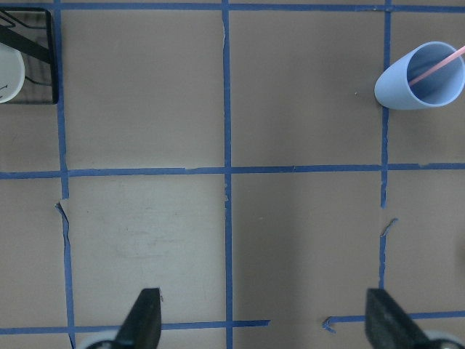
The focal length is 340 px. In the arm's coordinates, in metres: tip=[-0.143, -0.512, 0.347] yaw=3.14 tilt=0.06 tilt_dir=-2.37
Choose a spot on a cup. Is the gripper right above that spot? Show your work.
Cup: at (439, 89)
Spot straight below the gripper: (232, 199)
Offset right in the picture ≈ 0.275 m
Offset up in the picture ≈ 0.152 m
Picture right, in the arm's axes = (cos(yaw), sin(yaw)) = (cos(3.14), sin(3.14)) = (-1.000, 0.002)
Picture up, in the arm's axes = (-sin(yaw), cos(yaw)) = (-0.002, -1.000)
Move = offset right × picture right + offset up × picture up = 0.275 × (-1.000, 0.002) + 0.152 × (-0.002, -1.000) = (-0.275, -0.151) m
New position = tip + move = (-0.143, -0.512) + (-0.275, -0.151) = (-0.418, -0.663) m
Length of the move = √((-0.275)² + (-0.151)²) = 0.314 m
Lined up (within 0.02 m)? 0.314 ≥ 0.02, so no
